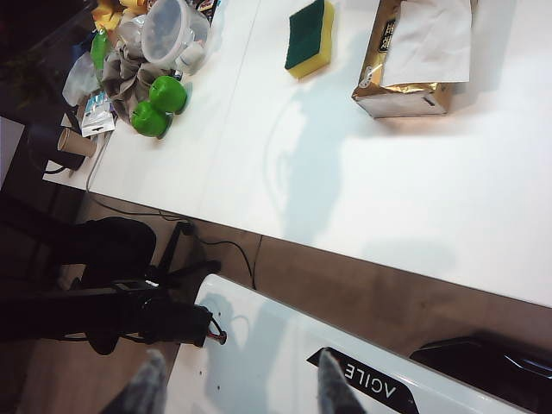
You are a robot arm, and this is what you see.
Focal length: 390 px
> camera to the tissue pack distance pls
42.8 centimetres
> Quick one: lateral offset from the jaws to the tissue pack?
13.7 centimetres right
